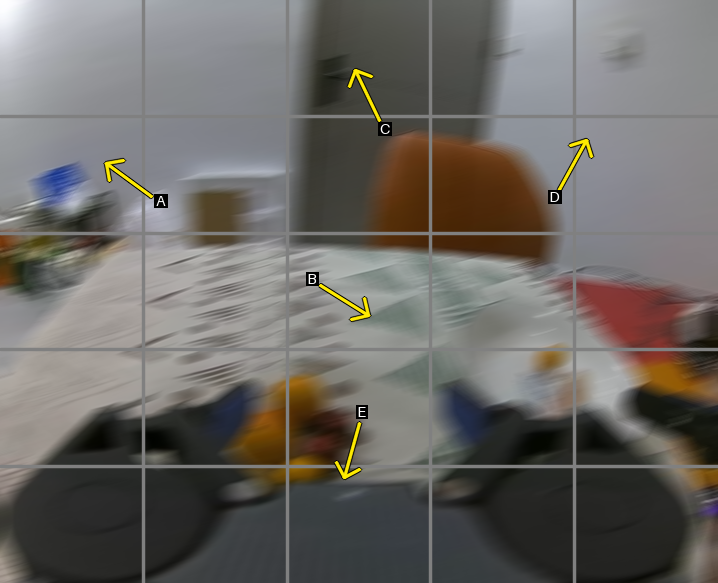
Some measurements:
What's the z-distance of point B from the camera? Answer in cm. Around 37.4 cm.
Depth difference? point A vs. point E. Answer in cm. Around 113.1 cm.
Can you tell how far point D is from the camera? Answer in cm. Around 93.1 cm.
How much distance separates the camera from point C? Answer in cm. Around 136.1 cm.
